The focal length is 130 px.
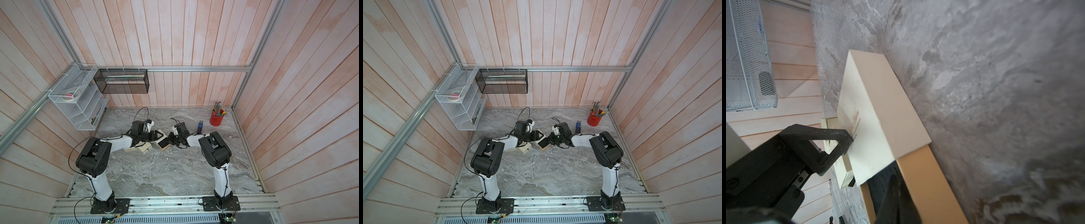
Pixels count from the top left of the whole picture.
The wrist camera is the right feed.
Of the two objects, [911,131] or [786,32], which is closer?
[911,131]

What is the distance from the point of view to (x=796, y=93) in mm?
506

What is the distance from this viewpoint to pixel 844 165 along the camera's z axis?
0.172 metres

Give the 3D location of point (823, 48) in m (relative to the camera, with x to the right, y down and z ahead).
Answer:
(-0.213, -0.165, 0.357)

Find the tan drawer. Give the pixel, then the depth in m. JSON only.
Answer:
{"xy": [920, 184], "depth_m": 0.074}

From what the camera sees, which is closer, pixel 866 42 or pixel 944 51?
pixel 944 51

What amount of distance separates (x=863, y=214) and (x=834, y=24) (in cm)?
35.5

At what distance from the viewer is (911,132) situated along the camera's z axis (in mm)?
88

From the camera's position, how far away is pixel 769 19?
1.414ft

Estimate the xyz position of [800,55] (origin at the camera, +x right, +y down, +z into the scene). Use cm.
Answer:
(-38.6, -20.4, 49.7)

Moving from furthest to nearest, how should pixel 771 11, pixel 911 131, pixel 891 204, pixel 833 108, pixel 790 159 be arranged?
1. pixel 771 11
2. pixel 833 108
3. pixel 790 159
4. pixel 911 131
5. pixel 891 204

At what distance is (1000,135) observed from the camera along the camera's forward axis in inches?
2.40

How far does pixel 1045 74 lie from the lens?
48 millimetres

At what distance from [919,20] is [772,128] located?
0.644 m

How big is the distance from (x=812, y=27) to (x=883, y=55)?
0.504m

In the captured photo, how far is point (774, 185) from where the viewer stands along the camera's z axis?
11.6cm

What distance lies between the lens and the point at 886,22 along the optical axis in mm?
119

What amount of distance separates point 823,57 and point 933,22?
0.384 metres
